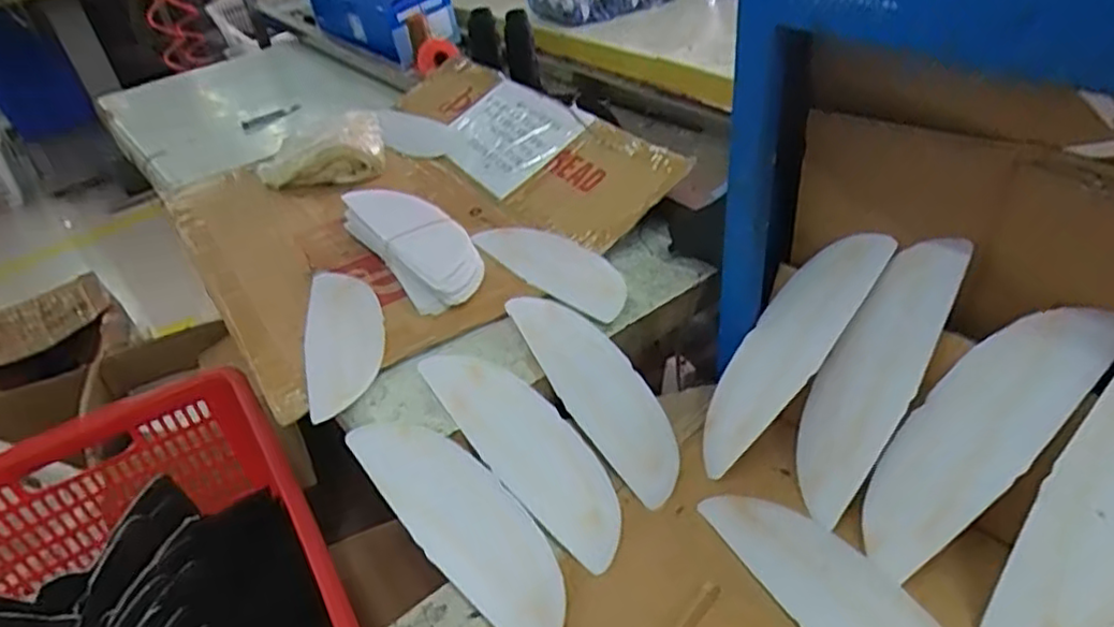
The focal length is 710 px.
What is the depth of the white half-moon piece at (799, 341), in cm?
55.3
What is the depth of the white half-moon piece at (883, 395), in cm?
51.2
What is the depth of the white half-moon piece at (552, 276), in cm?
71.7
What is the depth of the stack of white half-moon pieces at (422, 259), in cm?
75.4
